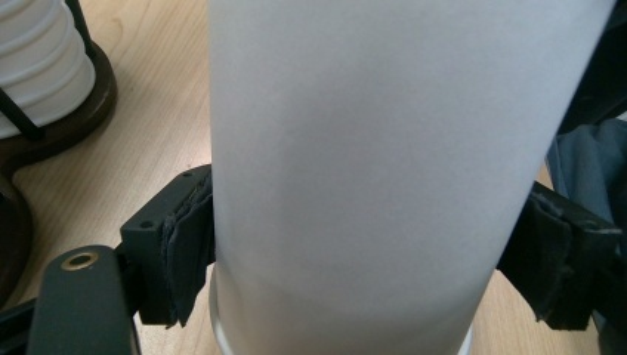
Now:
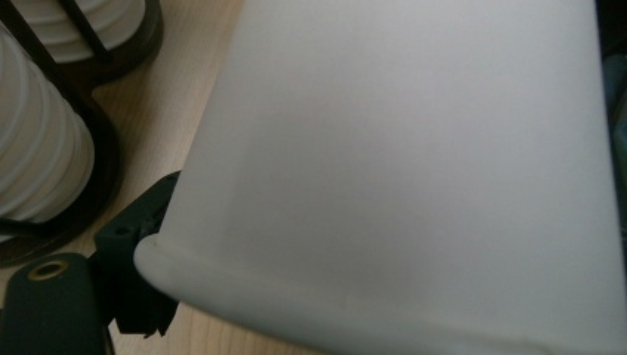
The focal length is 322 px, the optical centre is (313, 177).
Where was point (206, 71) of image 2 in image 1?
[159, 146]
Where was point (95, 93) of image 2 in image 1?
[18, 175]
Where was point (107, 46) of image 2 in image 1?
[37, 122]
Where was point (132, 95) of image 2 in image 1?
[65, 175]
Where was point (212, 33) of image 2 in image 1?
[171, 106]
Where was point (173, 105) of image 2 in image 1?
[114, 185]
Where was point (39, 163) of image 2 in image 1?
out of view
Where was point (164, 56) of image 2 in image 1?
[112, 132]
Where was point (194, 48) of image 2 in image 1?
[148, 122]
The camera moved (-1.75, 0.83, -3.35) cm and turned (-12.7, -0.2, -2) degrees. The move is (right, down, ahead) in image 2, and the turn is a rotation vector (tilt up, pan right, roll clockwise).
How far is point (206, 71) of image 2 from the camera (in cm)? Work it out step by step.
Same point in image 1: (159, 146)
Lens distortion: small
Without the rotation = (159, 146) rotated by (12.7, 0.2, 2) degrees = (155, 66)
Shift in x = 155 − 206 = -51 px
Pixels from centre = 155 − 313 = -158 px
Depth = (focal length × move right − pixels from centre × move ahead) ÷ shift = (322 × (-1.75) − (-158) × (-3.35)) ÷ (-51) = (-563.5 − 529.3) ÷ (-51) = -1092.8 ÷ (-51) = 21.4 cm
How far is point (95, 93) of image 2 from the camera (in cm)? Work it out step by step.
Same point in image 1: (18, 175)
Lens distortion: small
Without the rotation = (18, 175) rotated by (12.7, 0.2, 2) degrees = (13, 92)
Shift in x = 13 − 95 = -82 px
Pixels from centre = 13 − 313 = -300 px
Depth = (focal length × move right − pixels from centre × move ahead) ÷ shift = (322 × (-1.75) − (-300) × (-3.35)) ÷ (-82) = (-563.5 − 1005) ÷ (-82) = -1568.5 ÷ (-82) = 19.1 cm
